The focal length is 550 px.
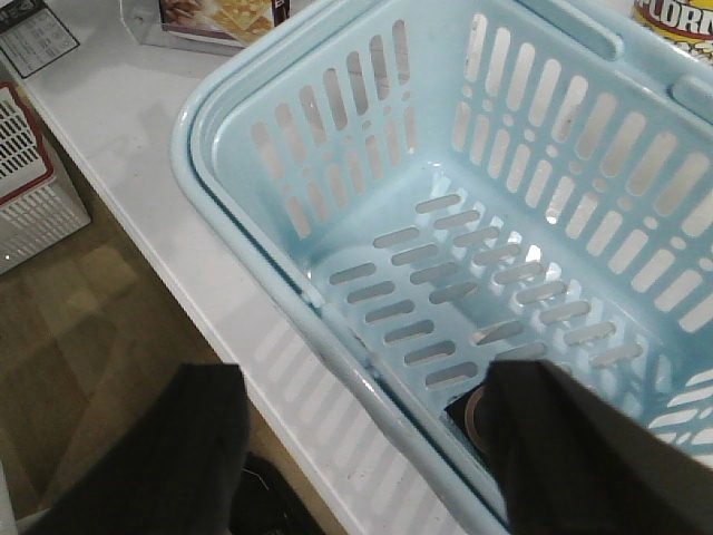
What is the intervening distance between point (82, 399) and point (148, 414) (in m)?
1.35

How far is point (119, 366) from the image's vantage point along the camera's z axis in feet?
4.25

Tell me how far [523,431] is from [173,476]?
0.177ft

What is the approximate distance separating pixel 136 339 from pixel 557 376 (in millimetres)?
1351

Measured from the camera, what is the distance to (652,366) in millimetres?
381

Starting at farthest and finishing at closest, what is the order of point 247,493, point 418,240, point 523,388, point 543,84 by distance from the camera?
point 247,493 > point 418,240 > point 543,84 > point 523,388

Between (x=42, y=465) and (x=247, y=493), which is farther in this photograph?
(x=42, y=465)

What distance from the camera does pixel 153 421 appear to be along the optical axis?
0.09 meters

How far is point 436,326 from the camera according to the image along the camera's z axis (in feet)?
1.34

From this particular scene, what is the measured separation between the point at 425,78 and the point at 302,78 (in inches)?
4.26

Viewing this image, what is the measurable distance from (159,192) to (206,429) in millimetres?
447

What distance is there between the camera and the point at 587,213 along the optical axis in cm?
37.4

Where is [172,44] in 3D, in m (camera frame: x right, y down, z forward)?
(-0.190, -0.221, 0.582)

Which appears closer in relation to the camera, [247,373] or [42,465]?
[247,373]

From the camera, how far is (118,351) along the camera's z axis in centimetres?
131.0

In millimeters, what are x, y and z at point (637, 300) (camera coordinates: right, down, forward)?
(199, 32, 386)

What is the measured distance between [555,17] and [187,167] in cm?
21.4

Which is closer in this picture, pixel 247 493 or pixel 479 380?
pixel 479 380

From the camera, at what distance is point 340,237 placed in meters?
0.45

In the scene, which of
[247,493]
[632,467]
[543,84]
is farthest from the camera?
[247,493]

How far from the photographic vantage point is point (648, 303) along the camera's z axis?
14.99 inches

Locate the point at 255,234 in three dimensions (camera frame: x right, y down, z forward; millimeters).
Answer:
(-45, -9, 253)

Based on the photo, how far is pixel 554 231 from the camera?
41.5cm
